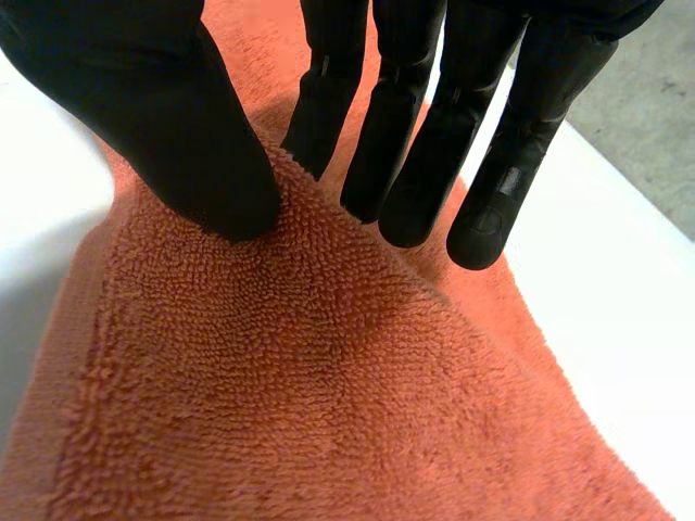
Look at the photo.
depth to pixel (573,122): 60.5 centimetres
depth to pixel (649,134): 56.6 centimetres
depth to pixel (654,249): 43.9 centimetres
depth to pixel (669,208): 59.0 centimetres
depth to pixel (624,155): 59.1 centimetres
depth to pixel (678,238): 54.1 centimetres
